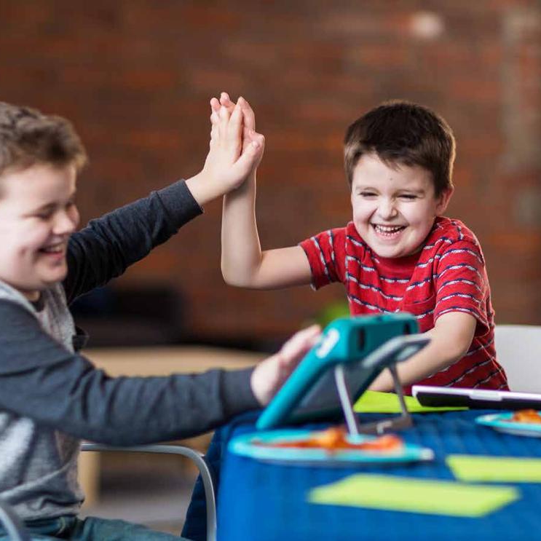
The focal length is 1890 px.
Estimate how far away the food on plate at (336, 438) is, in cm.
194.5
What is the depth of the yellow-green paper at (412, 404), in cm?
226.6
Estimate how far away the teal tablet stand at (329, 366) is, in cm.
201.6
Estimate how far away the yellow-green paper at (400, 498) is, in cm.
180.1
